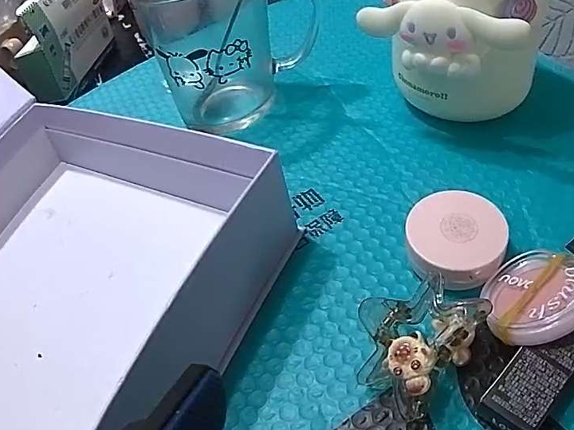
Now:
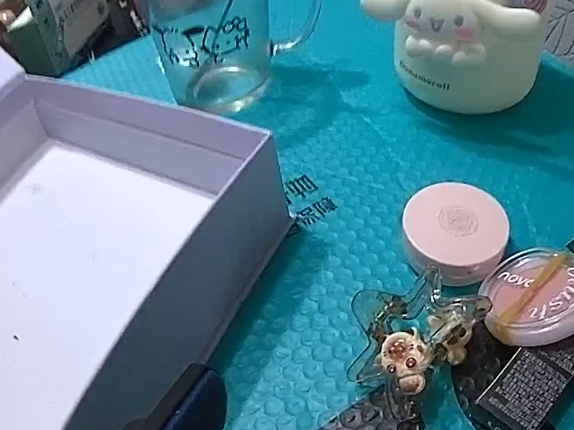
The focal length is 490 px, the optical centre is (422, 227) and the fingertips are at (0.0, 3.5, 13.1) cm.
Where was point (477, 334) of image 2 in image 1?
[480, 335]
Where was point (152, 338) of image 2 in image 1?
[171, 352]
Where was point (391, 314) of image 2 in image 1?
[397, 319]
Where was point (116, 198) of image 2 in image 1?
[130, 218]
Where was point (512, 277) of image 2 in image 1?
[512, 279]
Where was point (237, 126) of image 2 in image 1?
[243, 146]
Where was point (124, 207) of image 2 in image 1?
[138, 227]
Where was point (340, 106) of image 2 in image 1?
[343, 119]
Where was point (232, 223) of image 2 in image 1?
[242, 239]
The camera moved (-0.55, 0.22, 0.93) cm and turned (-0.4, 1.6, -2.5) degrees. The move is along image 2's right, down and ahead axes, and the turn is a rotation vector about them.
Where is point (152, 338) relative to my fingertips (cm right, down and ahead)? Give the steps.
Same point in image 1: (171, 352)
Lens distortion: too large to triangulate
Depth ≈ 15.4 cm
Right of the camera ≈ -9.7 cm
Down from the camera ≈ 4.0 cm
Offset = (right, down, depth) - fingertips = (-9.7, 4.0, 15.4) - (0.0, 3.5, 13.1) = (-9.7, 0.5, 2.3) cm
Between the fingers? no
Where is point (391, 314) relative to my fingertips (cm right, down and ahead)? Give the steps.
Same point in image 1: (397, 319)
Lens distortion: small
Corrected for the turn = (397, 319) rotated by (0.4, -1.6, 2.5) degrees = (379, 314)
Shift in x = 379 - 391 = -12 px
Pixels from centre = 379 - 422 = -43 px
Depth = (focal length * move right - pixels from centre * move ahead) / shift = (490 * (-0.55) - (-43) * 0.93) / (-12) = (-269.5 - (-39.99)) / (-12) = -229.51 / (-12) = 19.1 cm
Right of the camera = (x - centre x) * depth / focal length = (391 - 422) * 19.1 / 490 = -1.2 cm
Down from the camera = (y - centre y) * depth / focal length = (314 - 227) * 19.1 / 490 = 3.4 cm
Offset = (right, down, depth) - fingertips = (-1.2, 3.4, 19.1) - (0.0, 3.5, 13.1) = (-1.2, -0.1, 6.0) cm
Between the fingers? no
